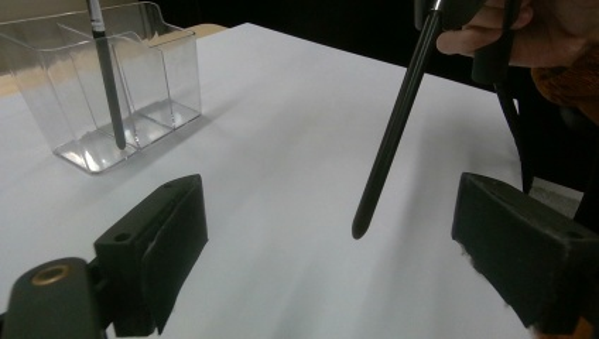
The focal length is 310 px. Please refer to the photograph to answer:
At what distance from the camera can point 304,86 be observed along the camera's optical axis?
41.4 cm

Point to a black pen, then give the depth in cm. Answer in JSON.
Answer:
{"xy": [394, 123], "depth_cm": 12.6}

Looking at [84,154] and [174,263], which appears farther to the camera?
[84,154]

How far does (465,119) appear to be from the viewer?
395 millimetres

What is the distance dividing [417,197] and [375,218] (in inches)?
2.05

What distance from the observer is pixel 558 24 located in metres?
0.20

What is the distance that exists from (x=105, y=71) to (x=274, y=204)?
0.15 m

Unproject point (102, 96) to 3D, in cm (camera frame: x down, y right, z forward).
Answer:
(-5.3, -14.4, 22.1)

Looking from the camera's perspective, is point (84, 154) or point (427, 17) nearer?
point (427, 17)

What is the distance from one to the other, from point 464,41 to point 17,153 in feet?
1.16

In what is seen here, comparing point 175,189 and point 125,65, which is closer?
point 175,189

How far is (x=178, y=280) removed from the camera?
0.247 ft

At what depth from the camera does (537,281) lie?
0.211 ft

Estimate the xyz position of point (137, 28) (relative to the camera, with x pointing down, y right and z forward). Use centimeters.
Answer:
(-13.0, -15.0, 28.0)

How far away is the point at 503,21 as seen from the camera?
0.587ft

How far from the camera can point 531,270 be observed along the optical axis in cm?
6.5

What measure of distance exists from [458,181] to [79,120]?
322mm

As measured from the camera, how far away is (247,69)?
43.5 cm
